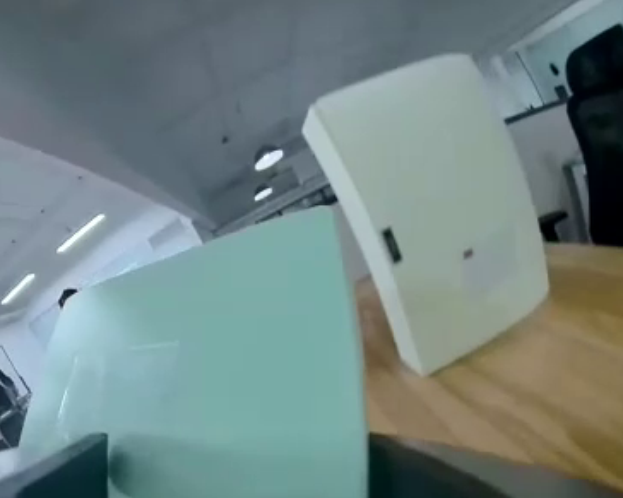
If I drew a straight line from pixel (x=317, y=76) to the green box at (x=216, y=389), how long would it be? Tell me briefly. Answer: 559 centimeters or so.
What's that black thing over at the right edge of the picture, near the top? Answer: It looks like a black office chair.
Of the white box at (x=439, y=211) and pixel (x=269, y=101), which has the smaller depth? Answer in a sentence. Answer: The white box at (x=439, y=211) is closer to the camera.
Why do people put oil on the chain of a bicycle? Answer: Oil reduces friction and wear between the chain's moving parts and helps keep rust away.
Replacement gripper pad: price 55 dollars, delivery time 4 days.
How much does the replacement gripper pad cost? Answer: 55 dollars
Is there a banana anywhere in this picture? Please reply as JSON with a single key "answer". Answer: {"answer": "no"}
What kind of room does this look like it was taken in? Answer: An office-like indoor space
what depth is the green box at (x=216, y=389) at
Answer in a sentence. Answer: I'd estimate 7 centimeters.
